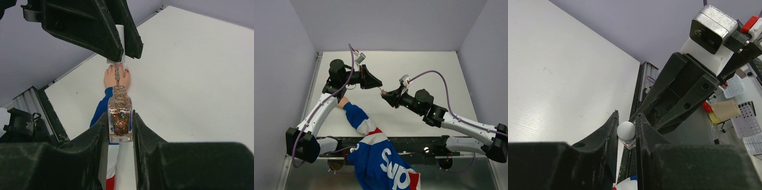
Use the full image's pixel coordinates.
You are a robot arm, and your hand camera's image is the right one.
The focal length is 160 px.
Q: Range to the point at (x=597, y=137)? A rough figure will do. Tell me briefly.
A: Estimated at 9 cm.
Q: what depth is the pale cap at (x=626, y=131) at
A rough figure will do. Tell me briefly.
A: 12 cm, roughly.
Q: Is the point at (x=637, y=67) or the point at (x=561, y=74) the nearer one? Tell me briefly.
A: The point at (x=561, y=74) sits closer.
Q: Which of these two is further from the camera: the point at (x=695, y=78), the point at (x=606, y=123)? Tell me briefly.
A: That would be the point at (x=695, y=78).
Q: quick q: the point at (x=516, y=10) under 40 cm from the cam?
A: no
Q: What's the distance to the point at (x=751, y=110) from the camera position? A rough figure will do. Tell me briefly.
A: Maybe 208 cm.
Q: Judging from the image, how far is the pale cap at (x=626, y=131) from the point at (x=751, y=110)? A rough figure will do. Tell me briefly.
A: roughly 251 cm
